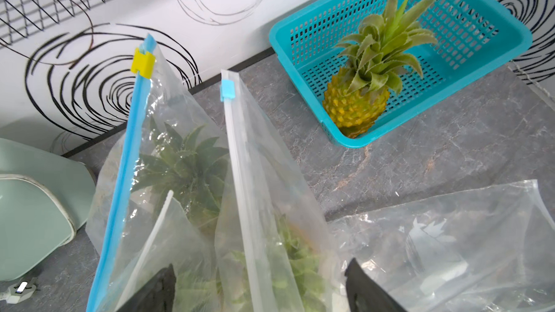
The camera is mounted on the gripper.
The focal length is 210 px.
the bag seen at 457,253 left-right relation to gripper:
Right.
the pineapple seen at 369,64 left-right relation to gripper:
Right.
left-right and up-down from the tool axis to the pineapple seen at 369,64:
Right 13.9 cm and up 7.2 cm.
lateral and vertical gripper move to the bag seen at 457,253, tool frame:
Right 33.0 cm and down 19.4 cm.
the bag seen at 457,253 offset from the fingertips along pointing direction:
17.5 cm.
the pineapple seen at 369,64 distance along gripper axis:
21.7 cm.
